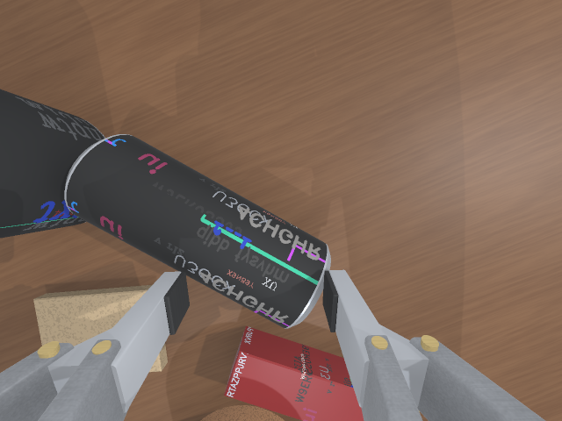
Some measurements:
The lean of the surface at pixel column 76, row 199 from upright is 68 degrees.
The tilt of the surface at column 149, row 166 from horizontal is 48 degrees.
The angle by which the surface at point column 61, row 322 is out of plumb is 90 degrees.
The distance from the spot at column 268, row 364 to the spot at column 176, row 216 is 104 millimetres.
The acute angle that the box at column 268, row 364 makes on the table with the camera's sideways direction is 19 degrees.
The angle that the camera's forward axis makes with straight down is 5 degrees.
